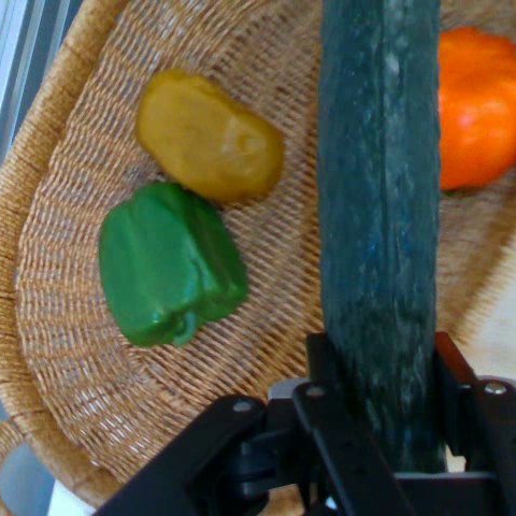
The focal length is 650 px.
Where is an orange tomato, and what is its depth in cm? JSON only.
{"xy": [491, 97], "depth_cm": 28.8}
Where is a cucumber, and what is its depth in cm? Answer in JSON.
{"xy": [380, 133], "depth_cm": 15.3}
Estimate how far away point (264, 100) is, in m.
0.393
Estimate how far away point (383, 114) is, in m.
0.153
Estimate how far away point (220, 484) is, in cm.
12.2
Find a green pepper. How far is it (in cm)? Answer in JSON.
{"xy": [174, 273], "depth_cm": 33.2}
